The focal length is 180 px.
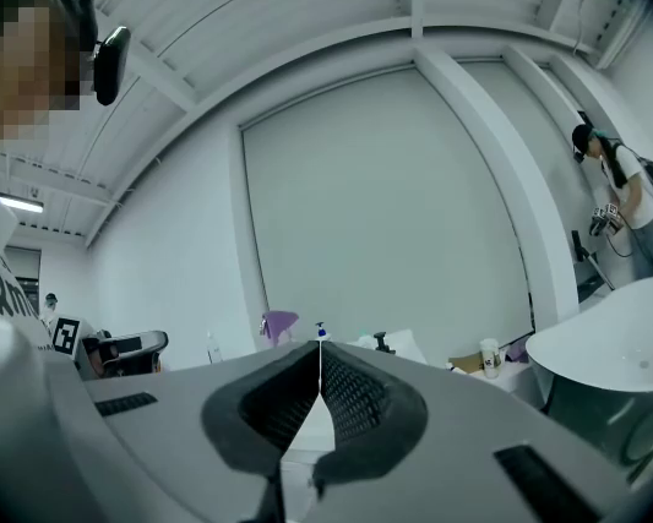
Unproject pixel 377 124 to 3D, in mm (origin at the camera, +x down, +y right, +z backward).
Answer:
(-908, 347, -1026)

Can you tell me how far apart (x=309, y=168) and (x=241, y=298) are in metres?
0.904

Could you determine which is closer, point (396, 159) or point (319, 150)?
point (396, 159)

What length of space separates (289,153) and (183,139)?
4.136 ft

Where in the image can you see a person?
(621, 192)

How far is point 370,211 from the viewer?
3.291 ft

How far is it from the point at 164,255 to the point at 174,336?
633 mm

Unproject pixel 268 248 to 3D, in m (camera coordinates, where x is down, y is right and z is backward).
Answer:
(-0.085, -0.369, -1.152)

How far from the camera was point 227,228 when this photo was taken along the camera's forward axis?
103.3cm

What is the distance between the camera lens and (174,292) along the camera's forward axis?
112.0cm

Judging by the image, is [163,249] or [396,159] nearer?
[396,159]

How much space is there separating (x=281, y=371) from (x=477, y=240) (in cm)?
115.0

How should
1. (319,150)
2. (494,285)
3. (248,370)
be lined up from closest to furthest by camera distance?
(248,370), (494,285), (319,150)

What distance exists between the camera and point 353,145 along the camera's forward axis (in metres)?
1.057

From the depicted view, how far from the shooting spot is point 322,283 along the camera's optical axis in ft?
3.427

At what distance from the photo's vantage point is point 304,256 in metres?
1.083

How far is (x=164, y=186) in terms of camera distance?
1.312m

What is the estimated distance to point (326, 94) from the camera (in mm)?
1150
